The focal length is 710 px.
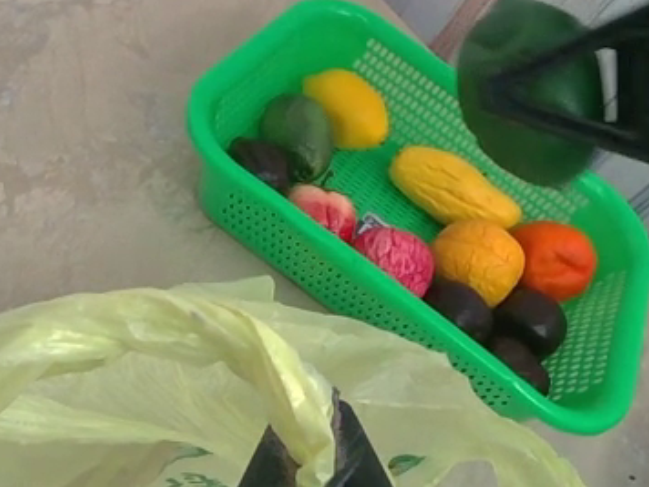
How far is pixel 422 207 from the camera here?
2.118 feet

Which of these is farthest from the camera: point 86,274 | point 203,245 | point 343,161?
point 343,161

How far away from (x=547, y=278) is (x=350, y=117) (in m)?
0.216

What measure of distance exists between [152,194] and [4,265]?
0.410ft

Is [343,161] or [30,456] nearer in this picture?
[30,456]

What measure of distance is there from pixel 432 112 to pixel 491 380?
0.268 m

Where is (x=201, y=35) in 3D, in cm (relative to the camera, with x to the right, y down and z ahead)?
(-11.9, -20.1, 67.0)

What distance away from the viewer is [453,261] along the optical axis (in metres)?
0.575

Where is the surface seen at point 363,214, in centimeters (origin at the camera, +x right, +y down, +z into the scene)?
(3.4, -2.6, 62.3)

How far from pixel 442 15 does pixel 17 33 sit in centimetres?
51.2

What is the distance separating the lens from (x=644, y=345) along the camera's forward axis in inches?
27.61

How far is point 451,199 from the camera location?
0.626m

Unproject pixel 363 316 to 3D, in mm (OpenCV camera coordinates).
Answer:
(28, 52, 526)

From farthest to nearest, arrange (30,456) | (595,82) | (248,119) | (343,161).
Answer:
(343,161) > (248,119) > (595,82) > (30,456)

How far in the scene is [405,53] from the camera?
0.635 meters

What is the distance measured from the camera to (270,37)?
22.06 inches

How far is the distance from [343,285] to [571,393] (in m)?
0.188

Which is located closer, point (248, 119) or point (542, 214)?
point (248, 119)

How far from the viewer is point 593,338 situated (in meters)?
0.569

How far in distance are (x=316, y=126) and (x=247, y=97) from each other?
6.1 centimetres

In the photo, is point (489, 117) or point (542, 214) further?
point (542, 214)

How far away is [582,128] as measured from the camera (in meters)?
0.285

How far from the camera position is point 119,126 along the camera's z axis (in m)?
0.565
